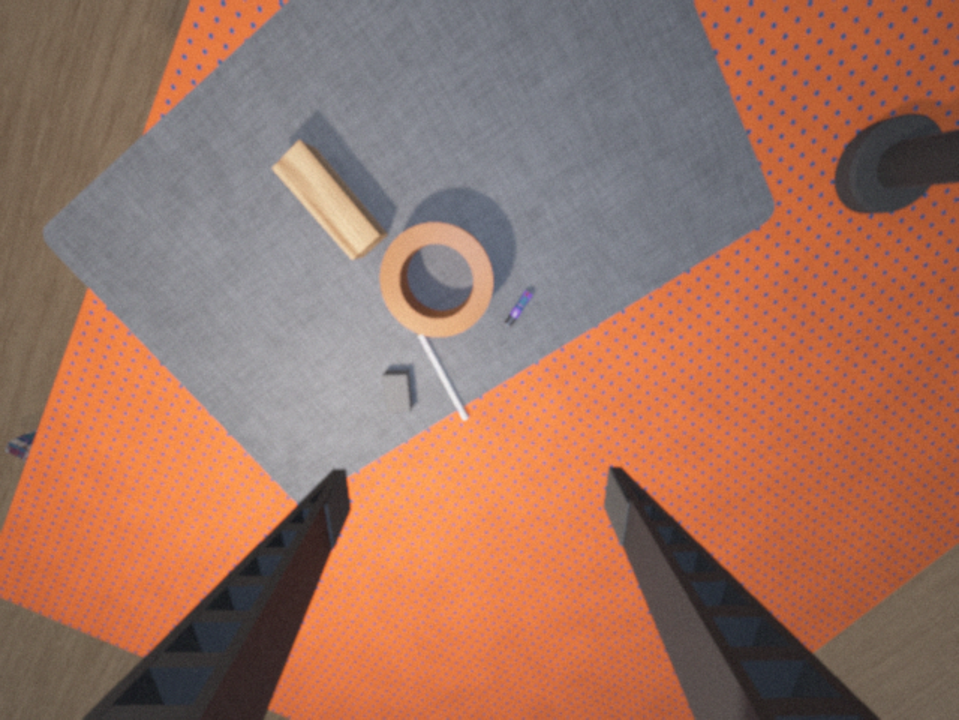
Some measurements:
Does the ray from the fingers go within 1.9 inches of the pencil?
Nope
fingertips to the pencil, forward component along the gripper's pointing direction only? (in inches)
13.3 inches
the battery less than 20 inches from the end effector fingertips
Yep
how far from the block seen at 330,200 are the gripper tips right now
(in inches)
14.0 inches
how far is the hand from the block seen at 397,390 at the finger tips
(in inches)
14.0 inches
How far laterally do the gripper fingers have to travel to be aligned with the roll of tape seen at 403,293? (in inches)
3.0 inches to the left
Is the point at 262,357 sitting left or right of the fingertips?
Left
